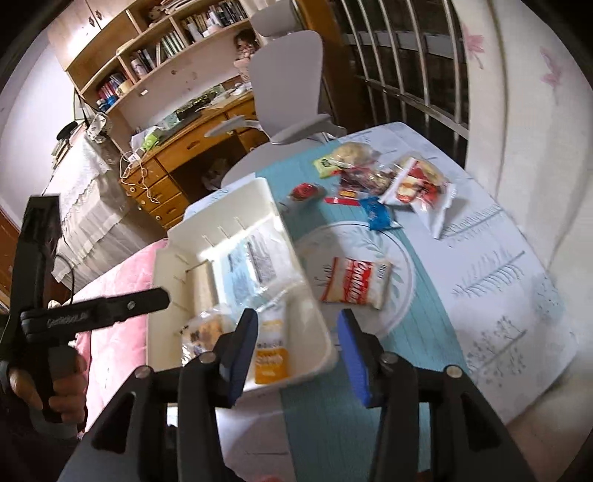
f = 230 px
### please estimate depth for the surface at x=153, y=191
120.7 centimeters

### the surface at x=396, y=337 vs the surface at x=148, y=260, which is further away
the surface at x=148, y=260

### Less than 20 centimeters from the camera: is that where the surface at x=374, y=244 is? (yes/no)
no

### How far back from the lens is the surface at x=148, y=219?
139.2 centimeters

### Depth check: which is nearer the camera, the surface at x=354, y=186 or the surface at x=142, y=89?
the surface at x=354, y=186

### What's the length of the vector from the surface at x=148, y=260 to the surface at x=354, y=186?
77.9 centimeters

